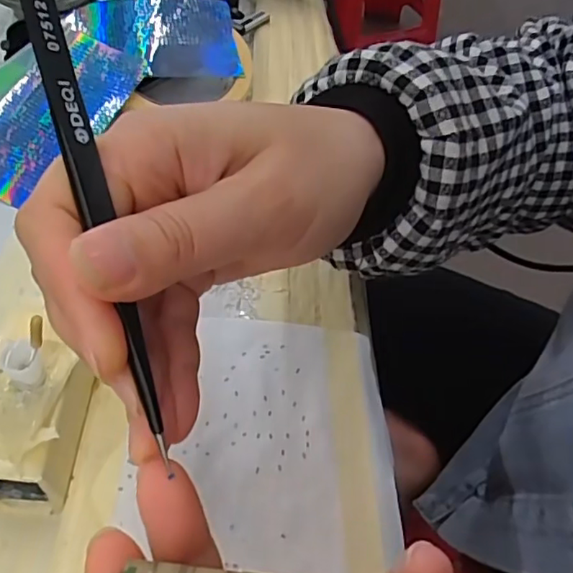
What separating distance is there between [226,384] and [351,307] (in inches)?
2.90

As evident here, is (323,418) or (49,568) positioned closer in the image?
(49,568)

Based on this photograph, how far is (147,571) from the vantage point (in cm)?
13.5

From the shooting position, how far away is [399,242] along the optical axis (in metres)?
0.23

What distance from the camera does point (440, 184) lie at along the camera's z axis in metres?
0.21

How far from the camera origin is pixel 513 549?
30.9cm

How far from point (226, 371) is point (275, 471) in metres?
0.05

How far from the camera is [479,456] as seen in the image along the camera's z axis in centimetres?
45.3

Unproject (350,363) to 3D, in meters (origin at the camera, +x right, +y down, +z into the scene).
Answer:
(0.029, 0.035, 0.274)

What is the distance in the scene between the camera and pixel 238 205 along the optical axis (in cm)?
15.0

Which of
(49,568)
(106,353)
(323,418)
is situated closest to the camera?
(106,353)

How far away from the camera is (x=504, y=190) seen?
0.26m

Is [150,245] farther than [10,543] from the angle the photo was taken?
No

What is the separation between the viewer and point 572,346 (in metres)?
0.31

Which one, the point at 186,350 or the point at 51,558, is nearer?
the point at 186,350

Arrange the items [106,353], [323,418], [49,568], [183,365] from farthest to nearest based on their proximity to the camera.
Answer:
[323,418] > [49,568] > [183,365] > [106,353]

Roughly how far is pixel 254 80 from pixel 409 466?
33.4 centimetres

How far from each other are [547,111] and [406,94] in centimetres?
10.6

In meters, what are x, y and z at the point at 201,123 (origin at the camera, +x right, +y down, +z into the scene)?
(-0.024, -0.046, 0.158)

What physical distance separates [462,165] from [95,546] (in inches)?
6.57

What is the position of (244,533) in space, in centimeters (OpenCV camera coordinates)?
(-1.7, 9.3, 22.7)

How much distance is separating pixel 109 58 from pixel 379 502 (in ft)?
1.00

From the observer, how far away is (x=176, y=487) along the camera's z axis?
0.15 meters
